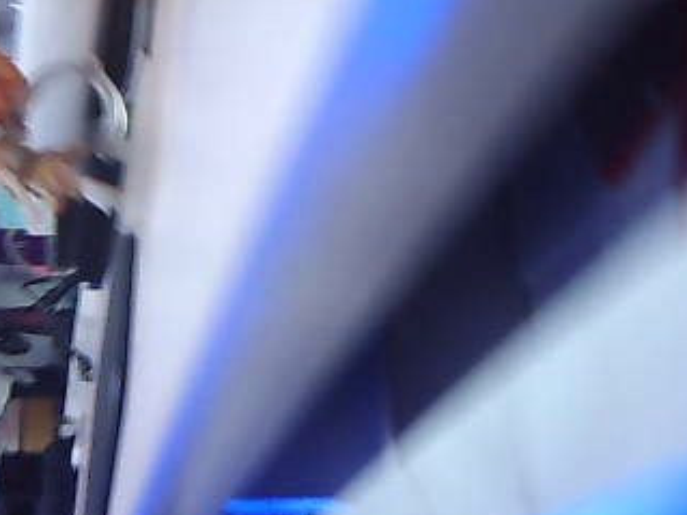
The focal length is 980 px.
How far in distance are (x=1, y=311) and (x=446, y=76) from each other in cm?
153.3

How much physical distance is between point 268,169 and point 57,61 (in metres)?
0.411

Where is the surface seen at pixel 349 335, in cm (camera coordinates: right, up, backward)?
(0.1, -1.2, -14.9)

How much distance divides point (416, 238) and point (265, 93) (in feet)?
0.082

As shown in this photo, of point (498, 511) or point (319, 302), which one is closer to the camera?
point (498, 511)

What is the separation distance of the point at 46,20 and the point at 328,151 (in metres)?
0.422

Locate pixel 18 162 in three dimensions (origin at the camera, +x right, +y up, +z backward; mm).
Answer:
(-112, 33, -346)

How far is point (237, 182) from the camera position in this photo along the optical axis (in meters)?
0.132

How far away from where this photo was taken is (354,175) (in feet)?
0.339

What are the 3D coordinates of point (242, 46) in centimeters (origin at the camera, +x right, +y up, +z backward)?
(-1.5, 3.0, -14.1)

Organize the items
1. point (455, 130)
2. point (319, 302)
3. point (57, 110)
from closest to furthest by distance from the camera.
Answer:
point (455, 130), point (319, 302), point (57, 110)

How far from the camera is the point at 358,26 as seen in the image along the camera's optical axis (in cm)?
8.2

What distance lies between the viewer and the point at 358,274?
0.418ft

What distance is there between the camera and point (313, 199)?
0.108 meters

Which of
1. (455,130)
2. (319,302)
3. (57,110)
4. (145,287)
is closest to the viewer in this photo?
(455,130)

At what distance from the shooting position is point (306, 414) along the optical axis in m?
0.185

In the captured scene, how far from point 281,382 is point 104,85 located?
215mm

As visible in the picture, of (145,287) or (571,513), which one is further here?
(145,287)

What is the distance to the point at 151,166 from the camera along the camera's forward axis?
0.329m

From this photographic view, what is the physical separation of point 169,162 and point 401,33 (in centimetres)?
18.6

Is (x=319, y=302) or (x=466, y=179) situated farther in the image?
(x=319, y=302)

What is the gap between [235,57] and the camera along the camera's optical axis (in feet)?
0.477

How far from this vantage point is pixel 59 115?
0.504 meters
